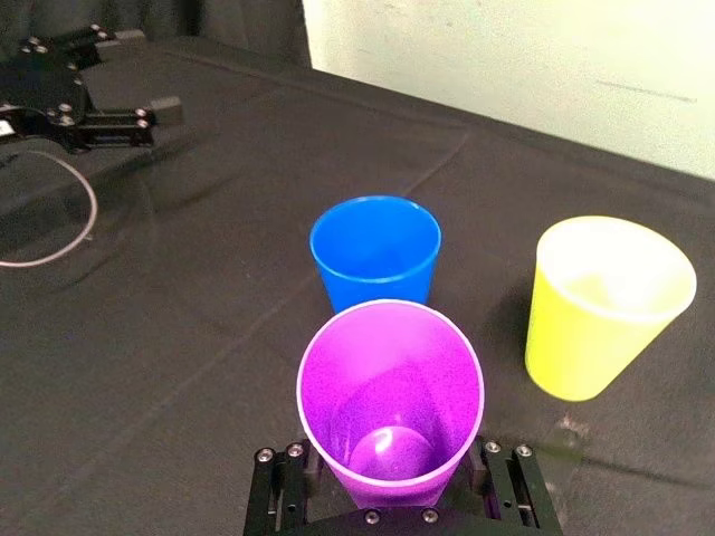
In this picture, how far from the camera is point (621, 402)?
The depth is 233 millimetres.
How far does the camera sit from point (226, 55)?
Point (226, 55) sits about 649 millimetres away.
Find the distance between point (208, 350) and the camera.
It's about 276 millimetres away.
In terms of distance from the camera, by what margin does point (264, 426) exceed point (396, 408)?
By about 46 millimetres.
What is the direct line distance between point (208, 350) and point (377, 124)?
~303 millimetres
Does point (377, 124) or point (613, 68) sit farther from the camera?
Point (613, 68) lies farther out.
